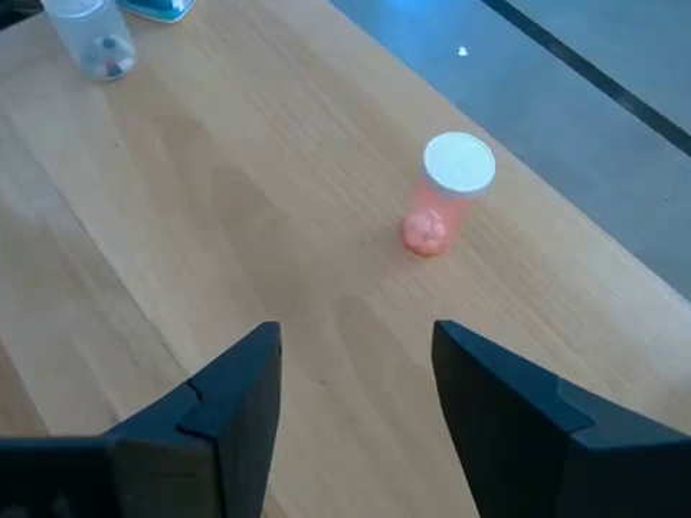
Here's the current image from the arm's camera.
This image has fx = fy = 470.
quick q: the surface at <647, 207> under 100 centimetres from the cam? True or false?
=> false
